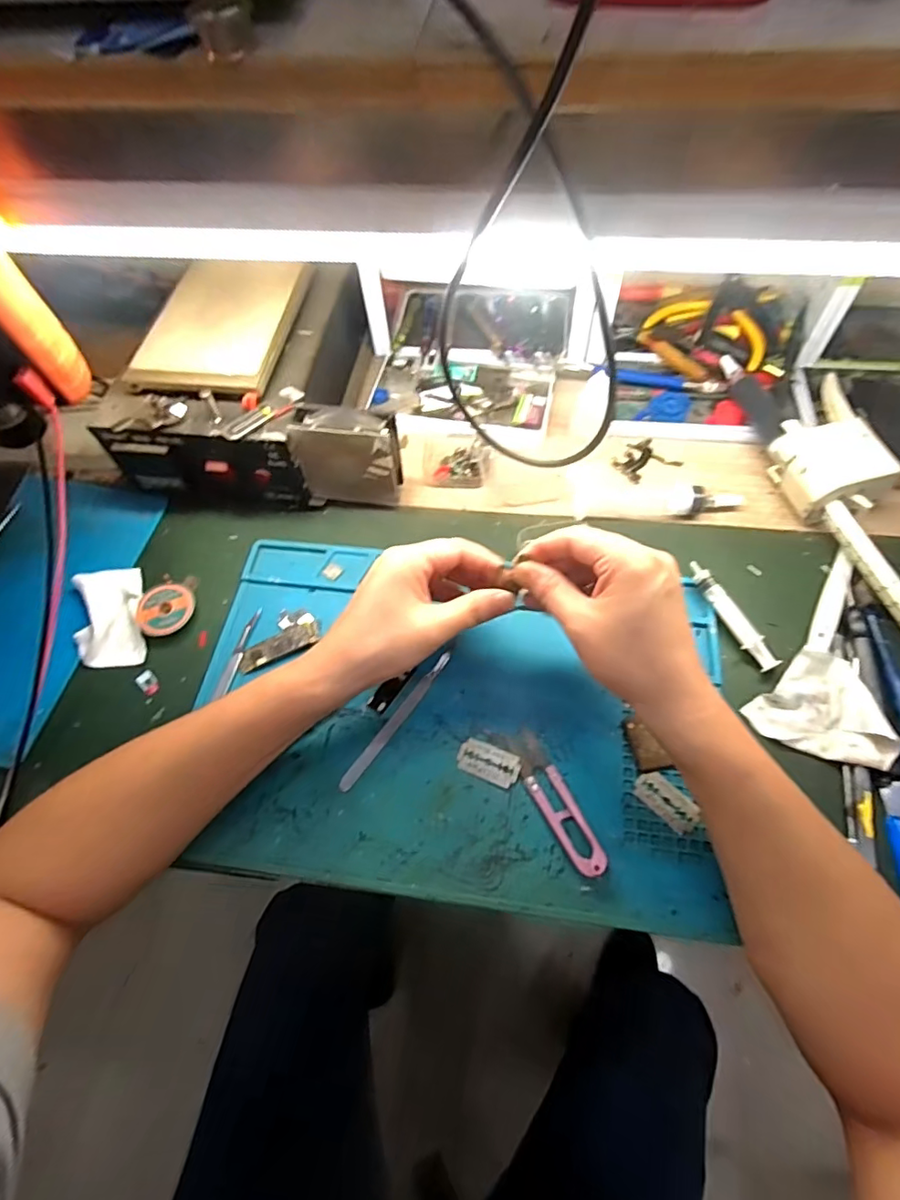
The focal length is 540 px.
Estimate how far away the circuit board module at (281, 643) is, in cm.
42.1
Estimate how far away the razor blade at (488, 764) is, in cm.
36.9
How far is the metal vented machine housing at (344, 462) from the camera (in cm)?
45.6
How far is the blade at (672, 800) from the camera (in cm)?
35.4
